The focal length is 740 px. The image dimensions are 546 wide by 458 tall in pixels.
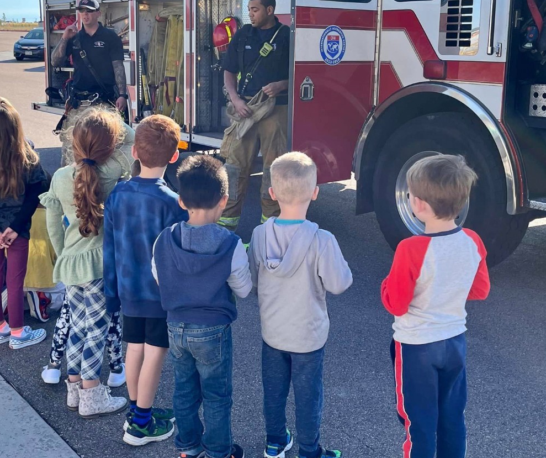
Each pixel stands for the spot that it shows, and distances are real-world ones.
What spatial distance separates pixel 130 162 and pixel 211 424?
1.34 metres

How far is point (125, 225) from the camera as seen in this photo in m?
3.03

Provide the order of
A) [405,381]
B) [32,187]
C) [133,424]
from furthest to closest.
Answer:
[32,187], [133,424], [405,381]

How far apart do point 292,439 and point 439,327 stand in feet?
3.23

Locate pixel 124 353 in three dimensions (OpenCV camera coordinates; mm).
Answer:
(-834, 701, 4127)

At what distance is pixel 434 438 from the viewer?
2624mm

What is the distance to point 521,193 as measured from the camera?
4819 millimetres

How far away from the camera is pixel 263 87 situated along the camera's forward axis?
5.94 metres

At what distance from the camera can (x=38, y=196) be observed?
3704 mm

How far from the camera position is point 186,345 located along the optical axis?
2.78 meters

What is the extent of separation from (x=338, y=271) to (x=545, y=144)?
2.99 m

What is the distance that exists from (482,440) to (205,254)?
5.01ft

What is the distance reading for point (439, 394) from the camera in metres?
2.63

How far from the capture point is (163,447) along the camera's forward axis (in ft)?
10.4

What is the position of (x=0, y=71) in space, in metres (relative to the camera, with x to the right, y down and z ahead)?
(-9.11, -5.27, 24.62)

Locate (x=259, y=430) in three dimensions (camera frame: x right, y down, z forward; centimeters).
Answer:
(-6, 90, 330)

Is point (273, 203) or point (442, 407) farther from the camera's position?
point (273, 203)

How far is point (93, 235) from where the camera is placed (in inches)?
132

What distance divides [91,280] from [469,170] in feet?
5.78

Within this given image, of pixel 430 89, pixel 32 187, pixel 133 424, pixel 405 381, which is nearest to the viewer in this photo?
pixel 405 381

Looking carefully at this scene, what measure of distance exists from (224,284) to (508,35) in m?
3.06

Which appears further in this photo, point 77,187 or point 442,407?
point 77,187
